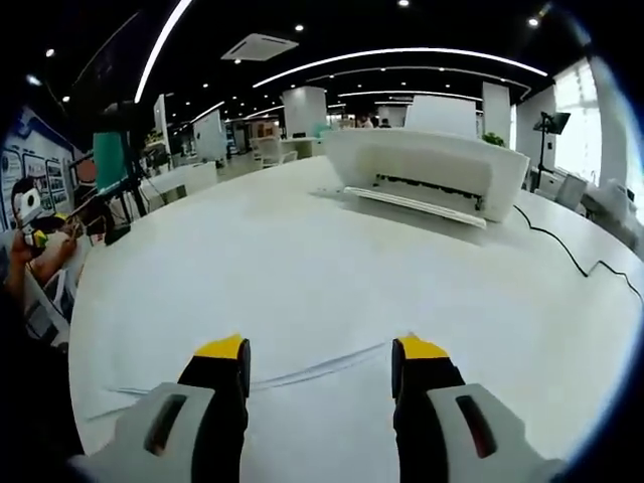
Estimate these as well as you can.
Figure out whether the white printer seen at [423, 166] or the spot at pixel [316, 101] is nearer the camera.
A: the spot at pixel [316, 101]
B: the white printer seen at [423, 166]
B: the white printer seen at [423, 166]
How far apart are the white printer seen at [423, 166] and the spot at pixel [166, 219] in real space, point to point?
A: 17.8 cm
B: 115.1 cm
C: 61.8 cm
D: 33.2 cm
C: 61.8 cm
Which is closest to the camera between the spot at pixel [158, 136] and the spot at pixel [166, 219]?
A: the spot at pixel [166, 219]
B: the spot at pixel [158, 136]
A: the spot at pixel [166, 219]
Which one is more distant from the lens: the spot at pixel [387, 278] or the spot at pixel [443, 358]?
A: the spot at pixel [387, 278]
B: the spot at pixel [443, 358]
A: the spot at pixel [387, 278]
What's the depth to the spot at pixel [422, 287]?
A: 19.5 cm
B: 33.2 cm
A: 19.5 cm
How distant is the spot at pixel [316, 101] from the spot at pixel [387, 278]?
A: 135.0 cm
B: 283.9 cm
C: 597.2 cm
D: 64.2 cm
C: 597.2 cm
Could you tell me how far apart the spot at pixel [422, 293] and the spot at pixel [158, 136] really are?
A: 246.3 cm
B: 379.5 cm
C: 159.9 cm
B: 379.5 cm
